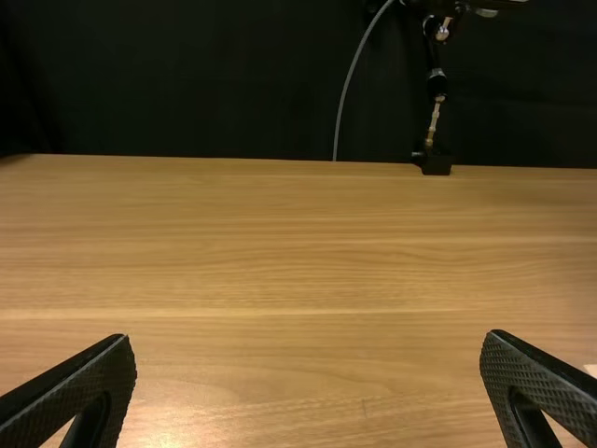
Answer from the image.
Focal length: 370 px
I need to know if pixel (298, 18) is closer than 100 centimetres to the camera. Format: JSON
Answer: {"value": true}
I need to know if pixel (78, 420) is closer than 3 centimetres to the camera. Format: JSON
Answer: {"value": false}
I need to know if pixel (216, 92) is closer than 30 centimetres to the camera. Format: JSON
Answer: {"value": false}
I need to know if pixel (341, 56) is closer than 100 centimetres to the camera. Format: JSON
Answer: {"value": true}
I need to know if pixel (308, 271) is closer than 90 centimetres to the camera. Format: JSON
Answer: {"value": true}
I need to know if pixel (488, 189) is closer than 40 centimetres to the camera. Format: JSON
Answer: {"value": false}
